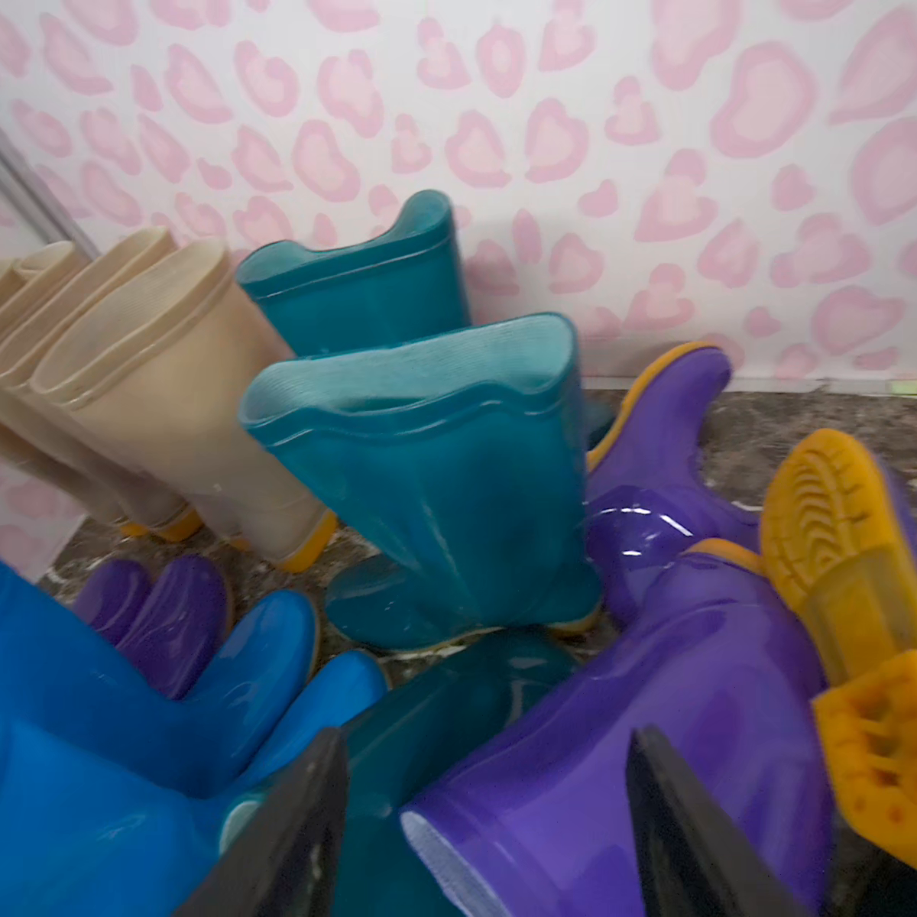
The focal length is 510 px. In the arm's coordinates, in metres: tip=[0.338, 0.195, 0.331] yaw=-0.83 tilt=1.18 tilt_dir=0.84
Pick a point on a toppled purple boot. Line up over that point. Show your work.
Toppled purple boot: at (549, 779)
Spot straight below the gripper: (572, 848)
Gap right in the image ≈ -0.008 m
Gap up in the image ≈ 0.024 m
Image right, in the arm's axes = (cos(yaw), sin(yaw)) = (cos(-0.83), sin(-0.83)) = (0.675, -0.738)
Image up, in the arm's axes = (-sin(yaw), cos(yaw)) = (0.738, 0.675)
Move = gap right · image right + gap up · image up = -0.008 · (0.675, -0.738) + 0.024 · (0.738, 0.675) = (0.012, 0.022) m
Target = tip + move = (0.338, 0.195) + (0.012, 0.022) = (0.350, 0.217) m
Length of the move = √(0.012² + 0.022²) = 0.025 m
Lined up before the move (within 0.02 m)? 0.025 ≥ 0.02, so no
